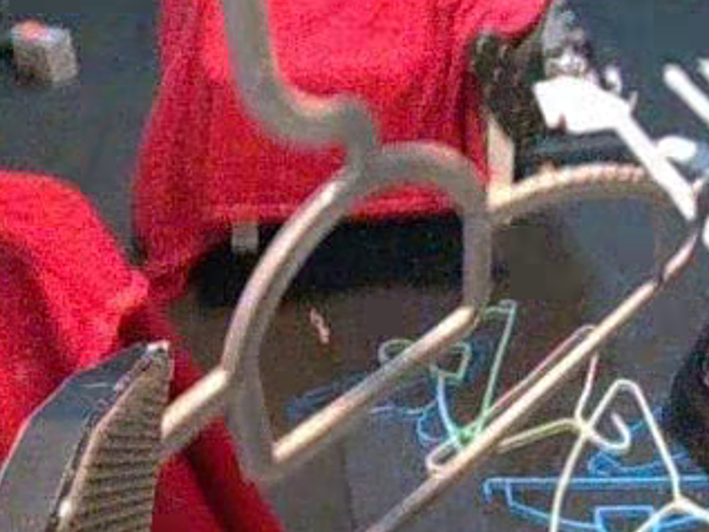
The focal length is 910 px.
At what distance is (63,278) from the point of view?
0.286 meters

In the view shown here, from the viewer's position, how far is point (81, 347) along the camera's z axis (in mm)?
291

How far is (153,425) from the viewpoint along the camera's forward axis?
0.103 metres

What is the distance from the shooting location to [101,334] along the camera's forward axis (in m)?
0.295

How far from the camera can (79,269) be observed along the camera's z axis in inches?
11.50

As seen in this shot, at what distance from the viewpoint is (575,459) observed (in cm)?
121.3
